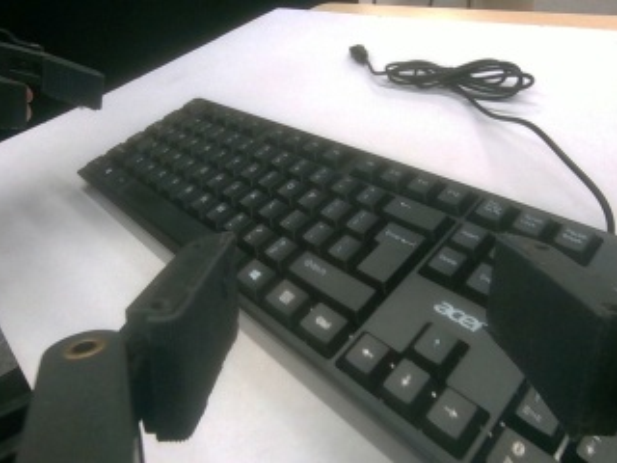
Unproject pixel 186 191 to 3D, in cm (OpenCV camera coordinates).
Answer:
(-8.1, -2.6, 28.1)

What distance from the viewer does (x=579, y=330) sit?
2.55 inches

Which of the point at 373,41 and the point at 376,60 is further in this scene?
the point at 373,41

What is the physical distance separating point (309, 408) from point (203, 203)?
145 mm

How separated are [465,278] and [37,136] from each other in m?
0.47

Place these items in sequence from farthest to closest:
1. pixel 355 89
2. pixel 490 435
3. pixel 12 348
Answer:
1. pixel 355 89
2. pixel 12 348
3. pixel 490 435

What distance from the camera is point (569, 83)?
31.2 cm

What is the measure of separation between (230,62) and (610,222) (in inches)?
17.48

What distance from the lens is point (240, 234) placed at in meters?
0.24

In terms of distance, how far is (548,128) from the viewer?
276 millimetres

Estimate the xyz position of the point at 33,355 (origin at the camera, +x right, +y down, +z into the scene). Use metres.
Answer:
(-0.148, 0.067, 0.231)

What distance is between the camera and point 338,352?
0.568ft

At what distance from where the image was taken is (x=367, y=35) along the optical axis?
1.574 ft

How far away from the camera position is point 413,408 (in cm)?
14.6

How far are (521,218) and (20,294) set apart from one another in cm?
29.9

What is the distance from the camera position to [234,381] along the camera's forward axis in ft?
0.63

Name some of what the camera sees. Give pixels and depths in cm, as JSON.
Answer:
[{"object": "keyboard", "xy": [342, 222], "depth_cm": 22.6}]

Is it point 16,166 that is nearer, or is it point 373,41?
point 16,166
